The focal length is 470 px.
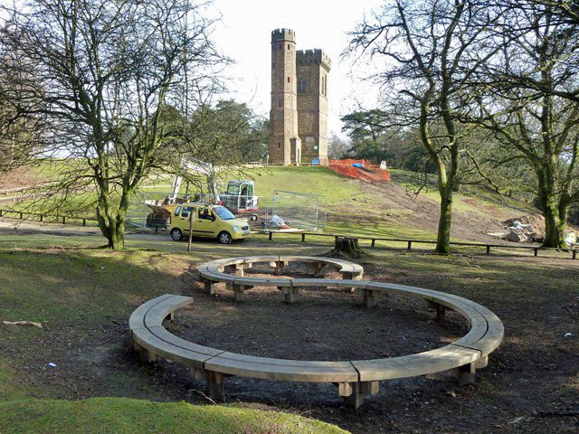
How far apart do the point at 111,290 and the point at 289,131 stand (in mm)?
62700

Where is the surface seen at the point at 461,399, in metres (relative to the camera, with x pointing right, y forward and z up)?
(1.91, 5.20, -2.02)

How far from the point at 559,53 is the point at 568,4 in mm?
1154

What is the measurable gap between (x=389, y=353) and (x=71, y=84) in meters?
7.95

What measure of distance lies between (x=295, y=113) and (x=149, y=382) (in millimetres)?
67726

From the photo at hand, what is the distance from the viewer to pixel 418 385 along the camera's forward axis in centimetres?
561

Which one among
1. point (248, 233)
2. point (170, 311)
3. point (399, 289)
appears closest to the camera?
point (170, 311)

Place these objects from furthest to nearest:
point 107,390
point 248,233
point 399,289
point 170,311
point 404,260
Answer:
point 248,233 > point 404,260 > point 399,289 > point 170,311 > point 107,390

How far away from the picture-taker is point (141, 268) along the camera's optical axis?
10.3m

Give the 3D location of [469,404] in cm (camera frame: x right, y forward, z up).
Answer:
(193, 505, -202)

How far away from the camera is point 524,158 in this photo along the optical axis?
18.9 meters

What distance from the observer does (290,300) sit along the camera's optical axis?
9.29 meters

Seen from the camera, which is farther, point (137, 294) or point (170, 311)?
point (137, 294)

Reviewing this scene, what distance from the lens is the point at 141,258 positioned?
10.9 m

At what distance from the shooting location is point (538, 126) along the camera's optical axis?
67.8 ft

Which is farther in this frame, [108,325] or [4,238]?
[4,238]

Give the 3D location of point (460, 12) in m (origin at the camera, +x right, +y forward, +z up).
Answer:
(3.24, 8.92, 3.89)

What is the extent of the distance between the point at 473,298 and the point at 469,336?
3.68 m

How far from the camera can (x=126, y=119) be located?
1033cm

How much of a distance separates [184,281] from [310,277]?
336 cm

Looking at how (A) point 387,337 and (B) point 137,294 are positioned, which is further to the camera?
(B) point 137,294

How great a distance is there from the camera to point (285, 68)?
6800 centimetres

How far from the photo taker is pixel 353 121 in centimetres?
1672
